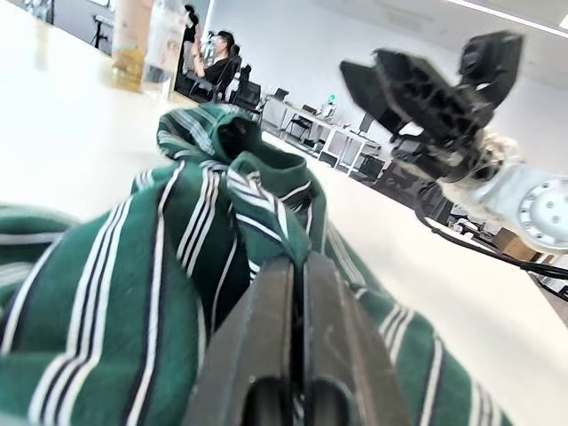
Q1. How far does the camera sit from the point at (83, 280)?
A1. 6.7 centimetres

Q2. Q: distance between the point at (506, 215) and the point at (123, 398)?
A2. 25.7 centimetres

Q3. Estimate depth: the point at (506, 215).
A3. 20.8 centimetres

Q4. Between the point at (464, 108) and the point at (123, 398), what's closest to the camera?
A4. The point at (123, 398)

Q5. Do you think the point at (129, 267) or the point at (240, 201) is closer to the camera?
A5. The point at (129, 267)

